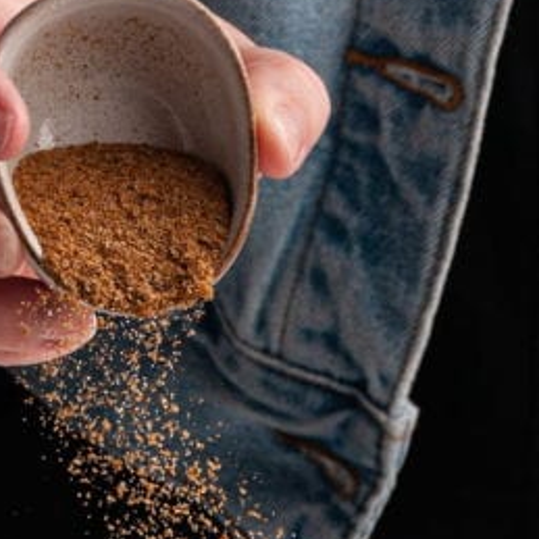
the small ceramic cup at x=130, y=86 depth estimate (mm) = 883
